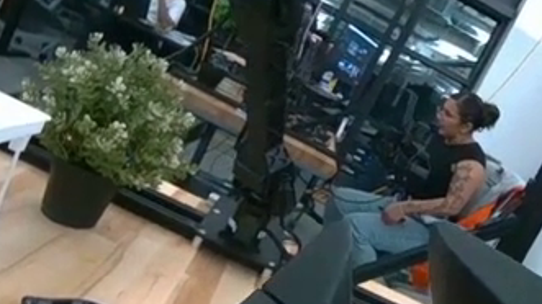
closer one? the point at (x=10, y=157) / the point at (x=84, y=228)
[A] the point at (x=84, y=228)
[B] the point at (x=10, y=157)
[A]
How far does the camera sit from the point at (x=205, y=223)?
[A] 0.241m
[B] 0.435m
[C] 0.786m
[C]
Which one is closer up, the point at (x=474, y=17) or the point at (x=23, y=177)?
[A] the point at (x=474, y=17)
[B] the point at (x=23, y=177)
[B]
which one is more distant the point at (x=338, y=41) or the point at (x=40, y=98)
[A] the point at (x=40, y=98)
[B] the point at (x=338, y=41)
[B]
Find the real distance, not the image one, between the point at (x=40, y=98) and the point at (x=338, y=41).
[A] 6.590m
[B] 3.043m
[B]
